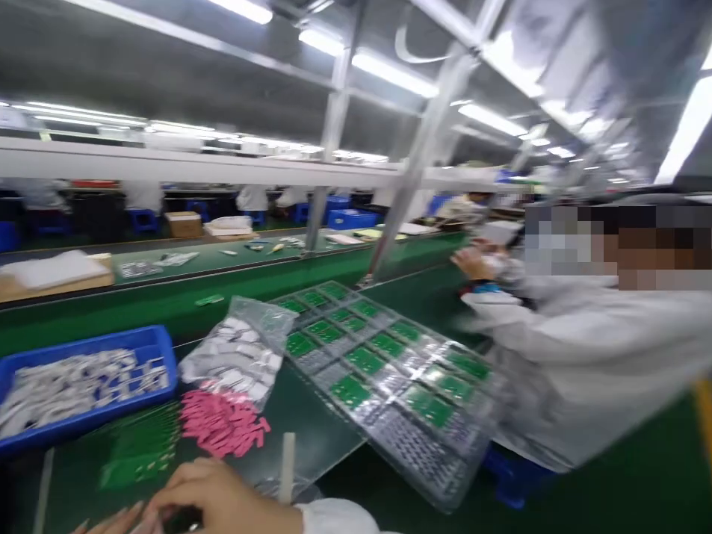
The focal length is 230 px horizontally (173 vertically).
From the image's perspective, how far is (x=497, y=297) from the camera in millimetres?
816

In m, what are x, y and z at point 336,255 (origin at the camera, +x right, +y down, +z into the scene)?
(-0.104, -0.077, 1.263)

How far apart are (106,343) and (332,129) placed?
103.9 cm

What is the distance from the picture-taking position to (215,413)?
13.12 inches

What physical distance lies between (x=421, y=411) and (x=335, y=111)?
1.08m

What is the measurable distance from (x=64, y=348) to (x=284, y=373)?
0.42 metres

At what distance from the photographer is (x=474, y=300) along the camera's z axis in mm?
806

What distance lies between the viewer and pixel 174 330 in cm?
48.5

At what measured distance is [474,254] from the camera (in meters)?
0.88

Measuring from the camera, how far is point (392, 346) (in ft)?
2.09

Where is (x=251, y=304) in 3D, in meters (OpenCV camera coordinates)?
(-0.263, 0.134, 0.561)

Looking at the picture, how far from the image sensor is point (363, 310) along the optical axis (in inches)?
29.13

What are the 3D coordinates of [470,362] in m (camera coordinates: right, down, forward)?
(0.241, 0.289, 0.651)

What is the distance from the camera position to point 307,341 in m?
0.55

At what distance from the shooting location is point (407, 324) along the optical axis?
0.73 metres

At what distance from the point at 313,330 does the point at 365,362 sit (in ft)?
0.47
